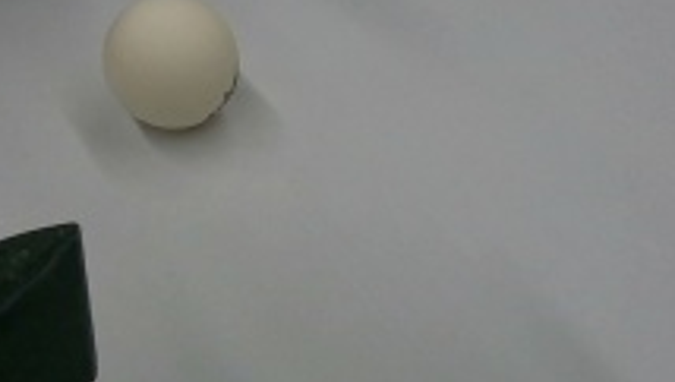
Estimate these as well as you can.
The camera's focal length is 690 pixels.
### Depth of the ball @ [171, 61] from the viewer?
19.6 cm

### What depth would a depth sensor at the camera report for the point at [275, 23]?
26.3 cm

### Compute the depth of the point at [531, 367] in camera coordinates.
17.4 cm

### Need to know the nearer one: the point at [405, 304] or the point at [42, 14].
The point at [405, 304]

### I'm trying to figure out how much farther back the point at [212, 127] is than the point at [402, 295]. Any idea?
3.7 cm

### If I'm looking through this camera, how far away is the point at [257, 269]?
18.8 cm

